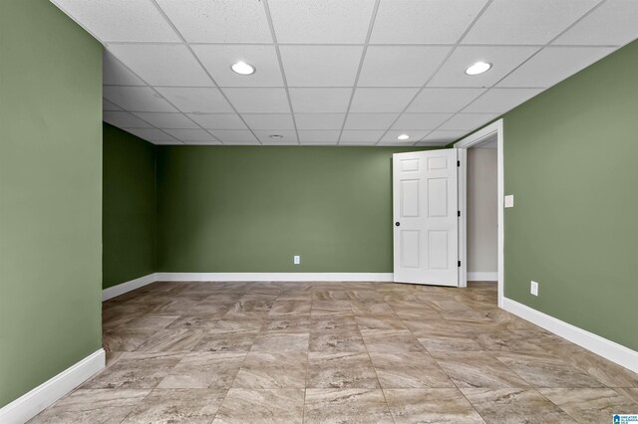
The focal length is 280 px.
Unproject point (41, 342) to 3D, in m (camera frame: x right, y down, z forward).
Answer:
(-1.55, 0.73, 1.57)

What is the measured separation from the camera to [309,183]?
491 centimetres

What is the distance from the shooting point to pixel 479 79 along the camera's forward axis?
8.20ft

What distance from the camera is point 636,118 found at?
6.51 ft

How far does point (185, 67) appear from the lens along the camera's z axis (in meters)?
2.32

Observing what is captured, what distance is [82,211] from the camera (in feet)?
6.08

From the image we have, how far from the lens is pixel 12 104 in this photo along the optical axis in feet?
4.67

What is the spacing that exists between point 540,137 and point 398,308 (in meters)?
2.35

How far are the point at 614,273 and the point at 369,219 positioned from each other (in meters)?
3.10

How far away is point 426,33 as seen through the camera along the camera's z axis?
1.89m

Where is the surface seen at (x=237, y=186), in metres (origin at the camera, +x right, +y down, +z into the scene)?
(-1.41, -0.44, 4.89)

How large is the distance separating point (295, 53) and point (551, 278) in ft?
10.1

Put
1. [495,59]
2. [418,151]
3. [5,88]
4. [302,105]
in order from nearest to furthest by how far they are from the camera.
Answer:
[5,88] → [495,59] → [302,105] → [418,151]

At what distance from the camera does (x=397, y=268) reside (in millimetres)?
4695

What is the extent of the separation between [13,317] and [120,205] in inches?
114

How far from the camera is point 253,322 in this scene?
2889mm

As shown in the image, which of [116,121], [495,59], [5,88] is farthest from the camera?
[116,121]

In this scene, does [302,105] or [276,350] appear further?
[302,105]

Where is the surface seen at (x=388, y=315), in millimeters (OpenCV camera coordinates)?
(768, 1144, 3127)

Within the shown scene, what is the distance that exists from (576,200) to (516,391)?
1736mm

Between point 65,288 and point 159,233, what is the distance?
3.33 meters

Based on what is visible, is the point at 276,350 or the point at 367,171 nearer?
the point at 276,350

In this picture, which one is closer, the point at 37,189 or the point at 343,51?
the point at 37,189
